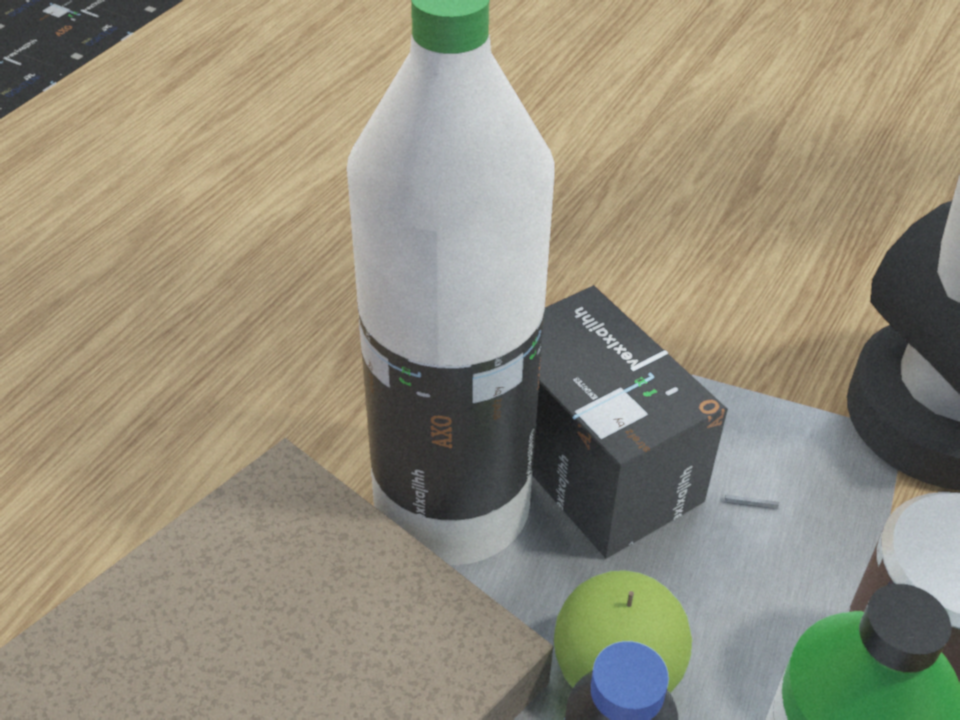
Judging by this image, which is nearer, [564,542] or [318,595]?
[318,595]

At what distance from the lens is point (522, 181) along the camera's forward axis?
482mm

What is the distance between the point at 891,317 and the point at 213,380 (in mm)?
403

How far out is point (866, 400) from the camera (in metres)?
0.69

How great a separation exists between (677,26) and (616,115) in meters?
0.15

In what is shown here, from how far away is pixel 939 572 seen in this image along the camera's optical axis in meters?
0.51

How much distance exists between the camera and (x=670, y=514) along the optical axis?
0.66 m

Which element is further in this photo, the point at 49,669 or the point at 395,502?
the point at 395,502

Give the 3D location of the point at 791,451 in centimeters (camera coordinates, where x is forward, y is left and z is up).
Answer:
(70.2, -18.4, -5.4)

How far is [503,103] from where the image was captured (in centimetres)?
47.2

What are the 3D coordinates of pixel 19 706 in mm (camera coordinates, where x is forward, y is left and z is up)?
(542, 210, -158)

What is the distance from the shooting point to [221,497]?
2.057 feet

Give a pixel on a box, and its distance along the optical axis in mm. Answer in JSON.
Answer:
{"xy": [619, 424], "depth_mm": 608}

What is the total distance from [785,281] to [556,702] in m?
0.35

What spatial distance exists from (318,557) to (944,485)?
13.99 inches

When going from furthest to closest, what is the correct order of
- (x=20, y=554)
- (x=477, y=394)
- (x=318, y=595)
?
(x=20, y=554) > (x=318, y=595) > (x=477, y=394)

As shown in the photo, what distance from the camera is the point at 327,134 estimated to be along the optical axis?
918mm

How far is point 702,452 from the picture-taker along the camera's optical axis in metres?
0.63
